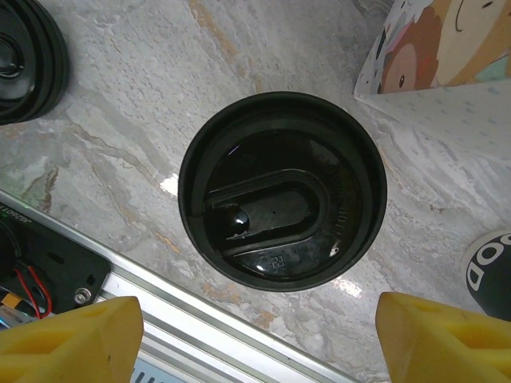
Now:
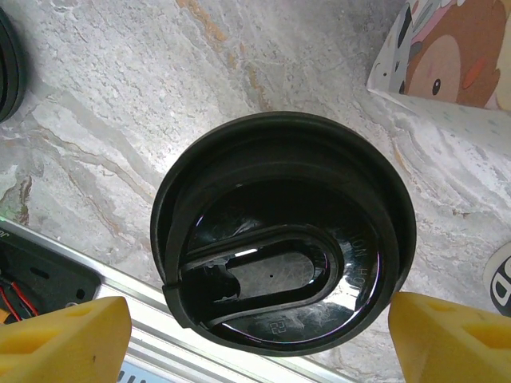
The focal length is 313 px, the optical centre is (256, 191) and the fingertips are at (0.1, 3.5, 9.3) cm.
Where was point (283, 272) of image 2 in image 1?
[283, 209]
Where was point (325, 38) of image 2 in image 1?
[319, 55]
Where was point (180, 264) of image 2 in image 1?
[204, 199]
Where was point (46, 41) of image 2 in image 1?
[86, 50]
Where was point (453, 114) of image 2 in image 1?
[415, 103]
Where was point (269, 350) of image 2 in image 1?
[271, 282]
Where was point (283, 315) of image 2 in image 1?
[282, 250]
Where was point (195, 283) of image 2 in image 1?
[213, 219]
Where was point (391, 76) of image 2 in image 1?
[372, 82]
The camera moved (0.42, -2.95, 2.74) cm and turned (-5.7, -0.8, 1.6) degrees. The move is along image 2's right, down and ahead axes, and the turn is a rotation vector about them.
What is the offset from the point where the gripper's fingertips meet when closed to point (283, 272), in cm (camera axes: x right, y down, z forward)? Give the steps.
Same point in image 1: (283, 209)
Lens distortion: small
Corrected for the turn = (283, 209) rotated by (5.7, 0.8, -1.6) degrees = (287, 177)
Disparity in y = 177 - 272 = -95 px
Pixels from centre = 177 - 191 = -14 px
Depth = (focal length · move down - pixels from centre · move ahead) / disparity = (313 · (-2.95) - (-14) · 2.74) / (-95) = (-923.35 - (-38.36)) / (-95) = -884.99 / (-95) = 9.3 cm
Right of the camera = (x - centre x) · depth / focal length = (283 - 256) · 9.3 / 313 = 0.8 cm
Down from the camera = (y - centre y) · depth / focal length = (272 - 191) · 9.3 / 313 = 2.4 cm
Offset = (right, down, depth) - fingertips = (0.8, 2.4, 9.3) - (0.1, 3.5, 9.3) = (0.7, -1.1, 0.0) cm
Would closing now pinch that exact spot? maybe
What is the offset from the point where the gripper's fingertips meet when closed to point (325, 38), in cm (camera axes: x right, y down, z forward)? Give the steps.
Same point in image 1: (319, 55)
Lens distortion: small
Corrected for the turn = (319, 55) rotated by (5.7, 0.8, -1.6) degrees = (322, 14)
Disparity in y = 14 - 38 = -24 px
Pixels from centre = 14 - 191 = -177 px
Depth = (focal length · move down - pixels from centre · move ahead) / disparity = (313 · (-2.95) - (-177) · 2.74) / (-24) = (-923.35 - (-484.98)) / (-24) = -438.37 / (-24) = 18.3 cm
Right of the camera = (x - centre x) · depth / focal length = (325 - 256) · 18.3 / 313 = 4.0 cm
Down from the camera = (y - centre y) · depth / focal length = (38 - 191) · 18.3 / 313 = -8.9 cm
Offset = (right, down, depth) - fingertips = (4.0, -8.9, 18.3) - (0.1, 3.5, 9.3) = (3.9, -12.4, 9.0) cm
Would closing now pinch that exact spot? no
